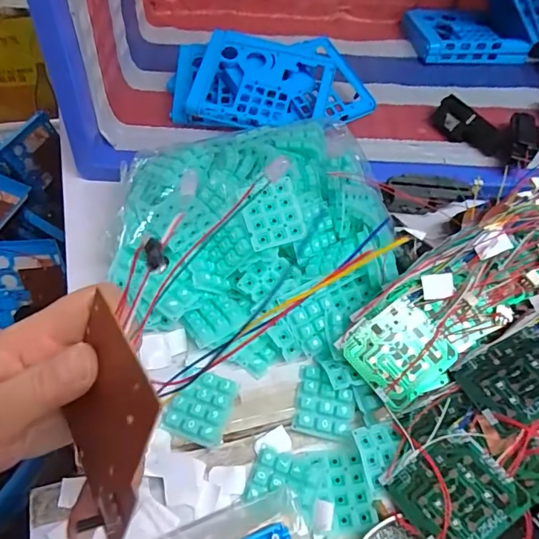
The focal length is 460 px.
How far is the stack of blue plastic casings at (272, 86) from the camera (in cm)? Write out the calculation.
Edge pixels: (168, 83), (373, 97)
Real size ≈ 26.2 cm
Size in pixels = √((373 − 168)² + (97 − 83)²) = 205 px
Depth = focal length × real size ÷ size in pixels = 460 × 26.2 ÷ 205 = 58.8 cm
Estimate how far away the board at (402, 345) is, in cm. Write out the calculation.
Edge pixels: (370, 318), (432, 390)
Real size ≈ 7.8 cm
Size in pixels = √((432 − 370)² + (390 − 318)²) = 95 px
Depth = focal length × real size ÷ size in pixels = 460 × 7.8 ÷ 95 = 37.8 cm
